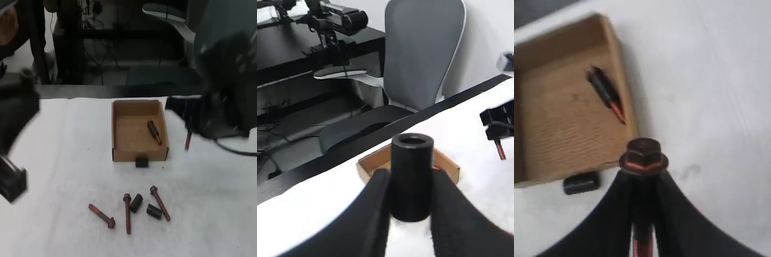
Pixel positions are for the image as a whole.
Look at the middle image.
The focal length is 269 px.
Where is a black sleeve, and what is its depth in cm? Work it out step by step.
Pixel: (412, 175)
Edges: (408, 222), (413, 133)
Span in pixels = sqrt((413 - 408)**2 + (222 - 133)**2) = 89 px
Physical span ~ 3.7 cm
Depth = focal length * physical span / span in pixels = 269 * 3.7 / 89 = 11.2 cm
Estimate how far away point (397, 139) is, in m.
0.114
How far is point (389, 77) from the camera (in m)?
1.312
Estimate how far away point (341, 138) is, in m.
1.179
